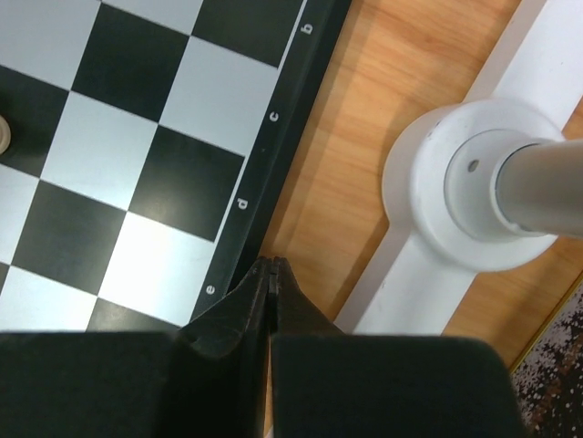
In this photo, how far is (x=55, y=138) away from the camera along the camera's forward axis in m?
0.129

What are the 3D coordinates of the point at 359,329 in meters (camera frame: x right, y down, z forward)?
(0.023, 0.038, 0.134)

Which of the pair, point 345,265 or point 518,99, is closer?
point 518,99

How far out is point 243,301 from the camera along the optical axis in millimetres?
98

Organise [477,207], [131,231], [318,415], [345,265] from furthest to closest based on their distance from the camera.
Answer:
[345,265] > [131,231] > [477,207] > [318,415]

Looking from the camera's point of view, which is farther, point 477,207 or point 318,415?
point 477,207

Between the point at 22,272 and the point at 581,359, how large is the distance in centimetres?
19.4

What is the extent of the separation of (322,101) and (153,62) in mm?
62

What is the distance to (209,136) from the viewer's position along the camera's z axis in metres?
0.133

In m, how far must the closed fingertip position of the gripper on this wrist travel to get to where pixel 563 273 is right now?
0.117

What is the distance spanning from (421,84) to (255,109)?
0.217ft

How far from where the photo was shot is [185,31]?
0.131m

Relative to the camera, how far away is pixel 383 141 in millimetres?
152

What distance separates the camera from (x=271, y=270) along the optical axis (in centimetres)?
12.6

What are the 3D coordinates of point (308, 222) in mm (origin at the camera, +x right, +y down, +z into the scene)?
(7, 1, 153)

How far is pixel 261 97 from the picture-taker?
133mm

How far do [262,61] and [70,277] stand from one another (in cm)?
10.0

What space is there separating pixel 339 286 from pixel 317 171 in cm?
4.6

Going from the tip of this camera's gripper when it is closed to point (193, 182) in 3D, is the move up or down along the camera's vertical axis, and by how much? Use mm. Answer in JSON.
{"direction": "up", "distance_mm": 31}

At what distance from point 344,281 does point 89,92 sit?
0.373ft

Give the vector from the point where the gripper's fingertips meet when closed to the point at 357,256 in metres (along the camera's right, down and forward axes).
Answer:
(0.033, -0.004, 0.005)

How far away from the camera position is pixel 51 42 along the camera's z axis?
12.7 centimetres

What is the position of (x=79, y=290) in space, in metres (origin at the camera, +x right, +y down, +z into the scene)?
(-0.074, 0.025, 0.135)

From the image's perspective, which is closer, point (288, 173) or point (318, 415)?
point (318, 415)

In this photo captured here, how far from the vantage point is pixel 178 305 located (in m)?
0.138

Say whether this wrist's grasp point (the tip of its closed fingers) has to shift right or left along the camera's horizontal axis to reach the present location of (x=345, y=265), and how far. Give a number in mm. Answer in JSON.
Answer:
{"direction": "right", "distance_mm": 29}

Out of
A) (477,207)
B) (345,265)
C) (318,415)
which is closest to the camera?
(318,415)
